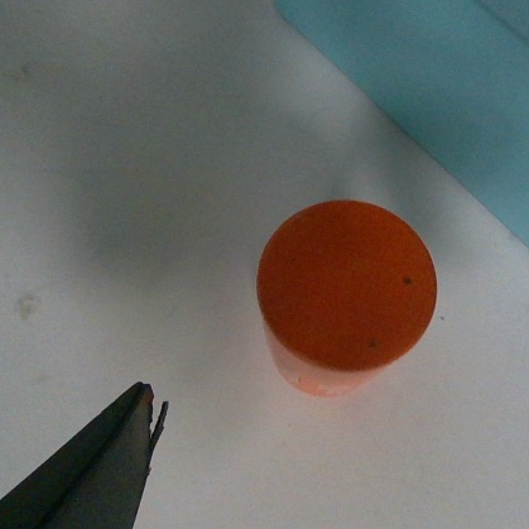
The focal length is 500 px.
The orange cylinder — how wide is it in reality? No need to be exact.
Approximately 46 millimetres

